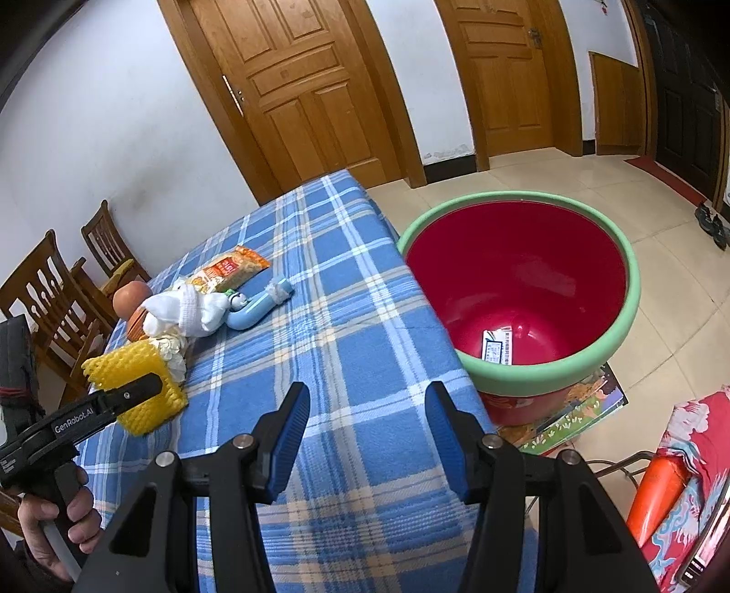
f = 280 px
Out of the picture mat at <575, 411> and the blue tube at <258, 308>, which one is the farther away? The picture mat.
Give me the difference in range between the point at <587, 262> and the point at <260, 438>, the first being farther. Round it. Approximately 6 inches.
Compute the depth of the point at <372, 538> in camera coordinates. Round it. Approximately 4 inches.
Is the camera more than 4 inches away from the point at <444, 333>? Yes.
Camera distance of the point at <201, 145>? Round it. Approximately 45 inches.
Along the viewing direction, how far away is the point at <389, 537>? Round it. Approximately 4 inches.
